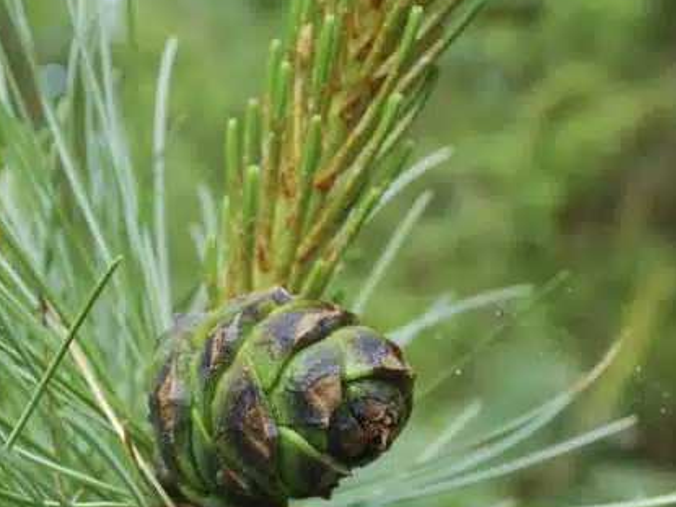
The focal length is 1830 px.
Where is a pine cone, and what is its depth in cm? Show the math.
Position in the image: (274, 401)
Edge pixels: (157, 434), (404, 365)
Apparent size = sqrt((404 - 157)^2 + (434 - 365)^2) = 256 px
Real size: about 5.0 cm
Depth = focal length * real size / apparent size = 1830 * 5.0 / 256 = 35.7 cm
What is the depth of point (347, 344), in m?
0.353
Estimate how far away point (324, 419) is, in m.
0.350
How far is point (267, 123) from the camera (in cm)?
38.8
